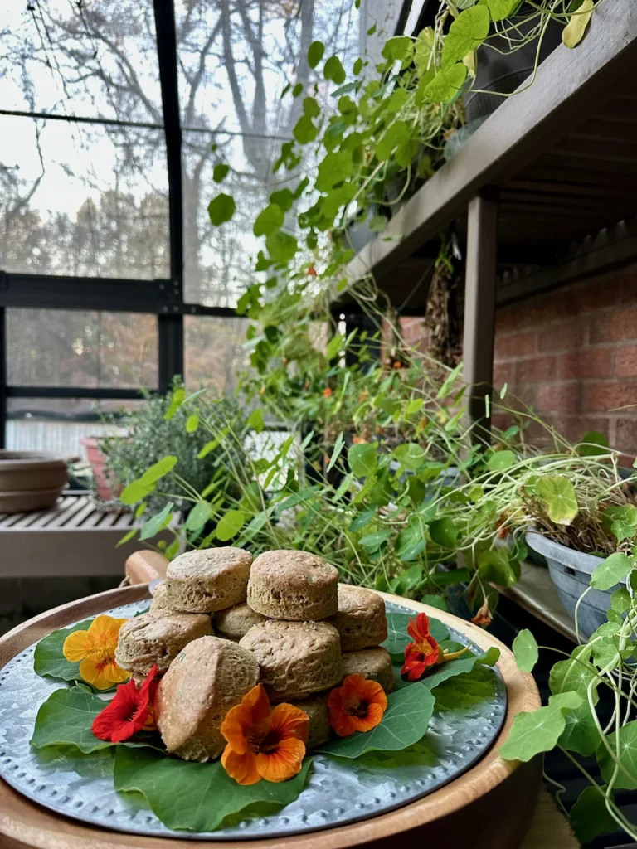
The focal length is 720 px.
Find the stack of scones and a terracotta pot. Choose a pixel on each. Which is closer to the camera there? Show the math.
Stack of scones: pixel (250, 642), depth: about 42.1 cm
Terracotta pot: pixel (100, 471), depth: about 149.0 cm
Depths: 42.1 < 149.0
Answer: stack of scones
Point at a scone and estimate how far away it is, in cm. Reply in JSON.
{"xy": [202, 696], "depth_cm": 37.9}
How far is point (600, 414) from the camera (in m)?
0.861
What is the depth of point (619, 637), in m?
0.408
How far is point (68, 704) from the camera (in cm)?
40.6
